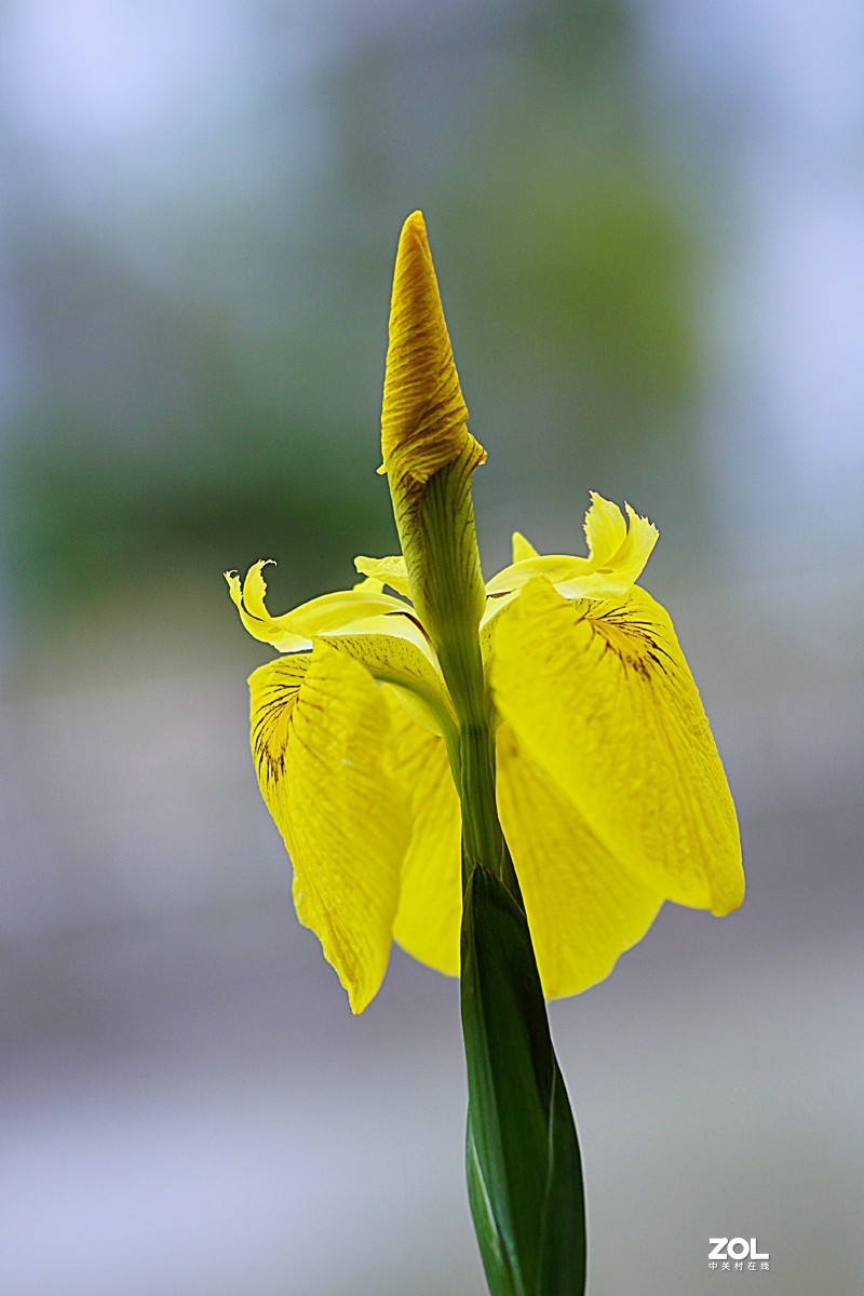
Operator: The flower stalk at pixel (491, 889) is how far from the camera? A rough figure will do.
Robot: Its depth is about 25 centimeters.
